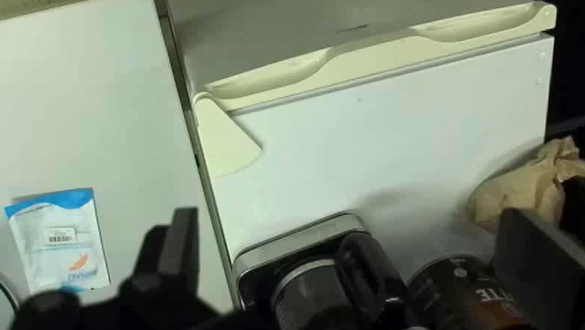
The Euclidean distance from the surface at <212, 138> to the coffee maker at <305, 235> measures 8 inches.
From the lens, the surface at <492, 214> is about 33 inches away.
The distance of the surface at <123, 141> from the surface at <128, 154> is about 1 inch.
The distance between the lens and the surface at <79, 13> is 29 inches.
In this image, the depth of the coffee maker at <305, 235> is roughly 31 inches.
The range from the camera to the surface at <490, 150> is 32 inches.
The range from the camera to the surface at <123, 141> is 33 inches.
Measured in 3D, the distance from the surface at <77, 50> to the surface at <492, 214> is 26 inches.
